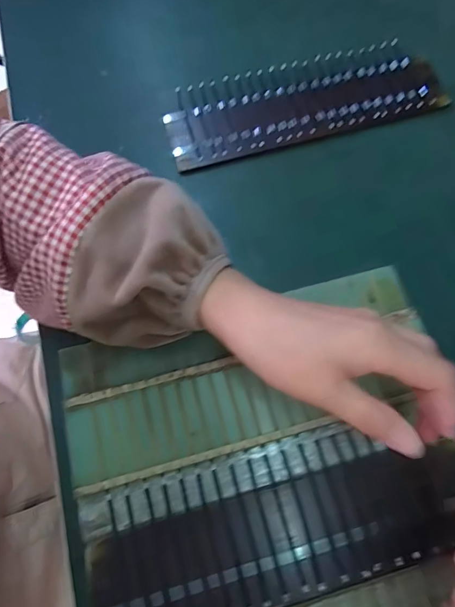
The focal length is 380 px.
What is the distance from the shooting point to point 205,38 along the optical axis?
551 mm

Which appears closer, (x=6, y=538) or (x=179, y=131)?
(x=6, y=538)

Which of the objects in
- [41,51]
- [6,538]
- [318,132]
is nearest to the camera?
[6,538]

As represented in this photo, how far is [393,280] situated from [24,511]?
34.7cm

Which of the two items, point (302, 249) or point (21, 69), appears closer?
point (302, 249)

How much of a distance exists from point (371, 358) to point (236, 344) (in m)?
0.070

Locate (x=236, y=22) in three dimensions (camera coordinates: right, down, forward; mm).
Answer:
(13, -410, 541)

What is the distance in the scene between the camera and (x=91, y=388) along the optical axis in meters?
0.282

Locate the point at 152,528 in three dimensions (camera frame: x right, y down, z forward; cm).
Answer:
(-5.0, 14.9, 26.3)

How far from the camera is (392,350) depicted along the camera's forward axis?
0.194m

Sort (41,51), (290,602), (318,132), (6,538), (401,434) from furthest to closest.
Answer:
(41,51)
(318,132)
(6,538)
(290,602)
(401,434)

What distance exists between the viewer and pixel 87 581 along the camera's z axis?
0.829ft

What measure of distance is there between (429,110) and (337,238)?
6.20 inches

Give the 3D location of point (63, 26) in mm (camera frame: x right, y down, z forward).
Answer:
(-227, -383, 513)

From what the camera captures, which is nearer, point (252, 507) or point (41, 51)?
point (252, 507)

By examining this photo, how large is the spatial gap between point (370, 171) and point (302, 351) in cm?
21.3

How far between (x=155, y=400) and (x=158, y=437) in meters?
0.025

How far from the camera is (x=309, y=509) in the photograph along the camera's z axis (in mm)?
277

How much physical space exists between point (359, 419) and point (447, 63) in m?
0.373

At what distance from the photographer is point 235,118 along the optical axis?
35.0cm

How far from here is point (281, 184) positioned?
1.104 ft

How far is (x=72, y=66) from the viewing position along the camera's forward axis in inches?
22.39

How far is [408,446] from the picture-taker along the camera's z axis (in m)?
0.206
